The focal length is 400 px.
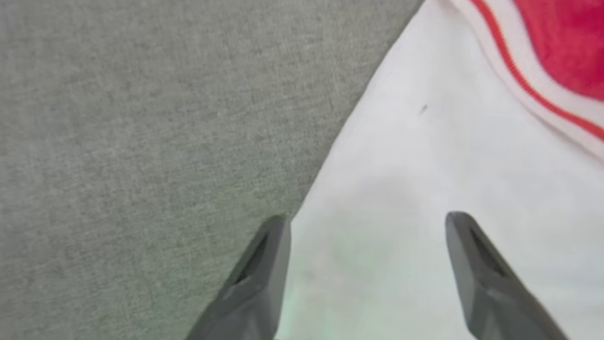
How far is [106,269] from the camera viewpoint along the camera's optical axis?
138 millimetres

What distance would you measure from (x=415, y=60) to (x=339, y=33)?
1.09 inches

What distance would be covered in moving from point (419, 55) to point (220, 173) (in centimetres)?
7.6

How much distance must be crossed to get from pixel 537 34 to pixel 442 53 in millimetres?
32

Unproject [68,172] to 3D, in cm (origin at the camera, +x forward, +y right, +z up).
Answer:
(14.1, -7.4, -0.1)

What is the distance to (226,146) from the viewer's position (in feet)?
0.450

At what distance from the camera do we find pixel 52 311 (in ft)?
0.455

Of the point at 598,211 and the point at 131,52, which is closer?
the point at 598,211

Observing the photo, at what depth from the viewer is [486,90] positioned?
0.126 metres

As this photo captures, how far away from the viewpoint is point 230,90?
0.139m

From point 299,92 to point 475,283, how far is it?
86mm

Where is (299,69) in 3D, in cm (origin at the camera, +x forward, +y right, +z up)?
(13.7, 0.0, 3.4)

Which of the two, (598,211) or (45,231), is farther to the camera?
(45,231)

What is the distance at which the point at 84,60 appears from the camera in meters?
0.145

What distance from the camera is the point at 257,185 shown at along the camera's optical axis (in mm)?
135

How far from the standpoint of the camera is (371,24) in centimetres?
13.6

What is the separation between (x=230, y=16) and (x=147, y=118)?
0.142ft

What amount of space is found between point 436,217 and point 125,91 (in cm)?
10.9

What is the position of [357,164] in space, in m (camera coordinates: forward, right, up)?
(0.129, 0.018, 0.002)

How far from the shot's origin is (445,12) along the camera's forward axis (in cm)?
13.2
